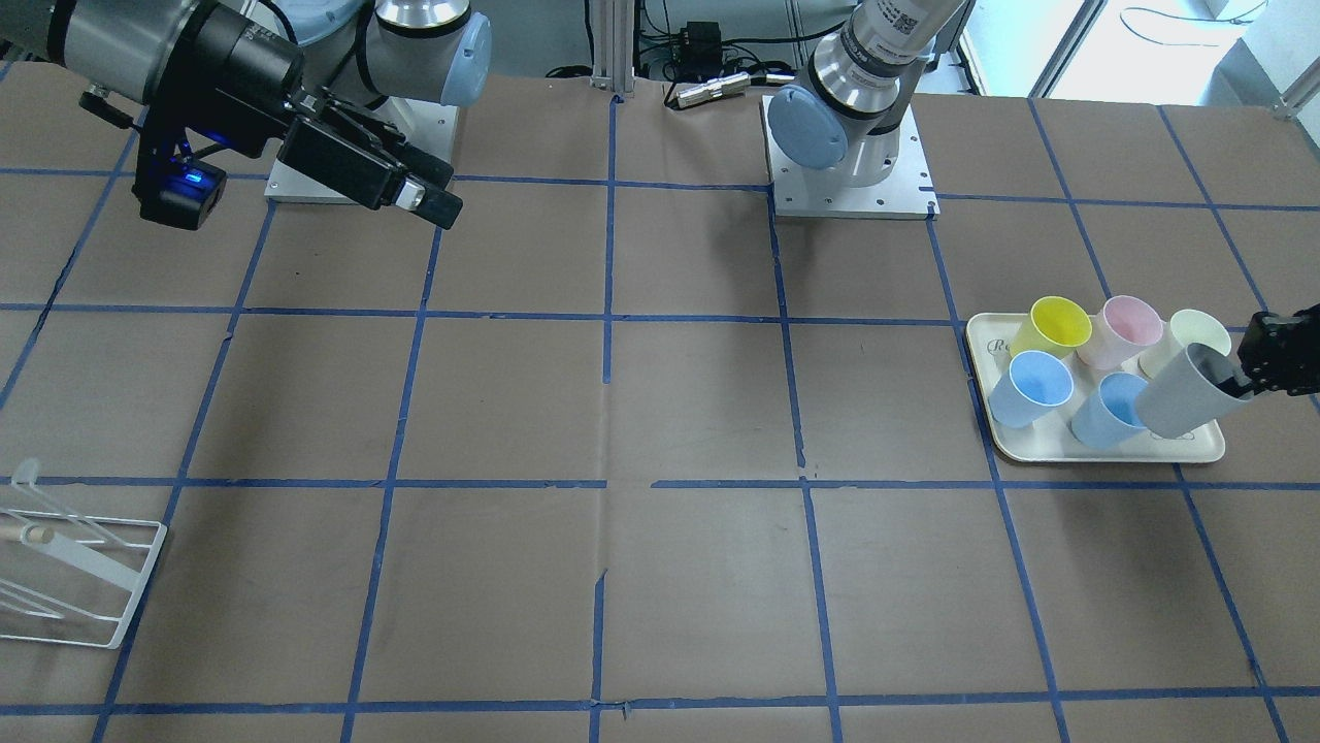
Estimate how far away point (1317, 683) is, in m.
0.77
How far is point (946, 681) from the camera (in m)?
0.76
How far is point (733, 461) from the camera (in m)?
0.87
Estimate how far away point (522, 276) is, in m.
1.00
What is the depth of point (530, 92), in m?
1.18
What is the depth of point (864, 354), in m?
0.96
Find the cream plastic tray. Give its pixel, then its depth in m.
(1059, 379), 0.868 m
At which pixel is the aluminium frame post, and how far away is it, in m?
(614, 69), 1.160 m
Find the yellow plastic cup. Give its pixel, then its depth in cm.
(1055, 325), 94.4 cm
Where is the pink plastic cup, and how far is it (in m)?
(1108, 346), 0.911 m
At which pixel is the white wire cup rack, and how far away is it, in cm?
(66, 577), 76.9 cm
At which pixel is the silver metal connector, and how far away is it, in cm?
(717, 87), 118.4 cm
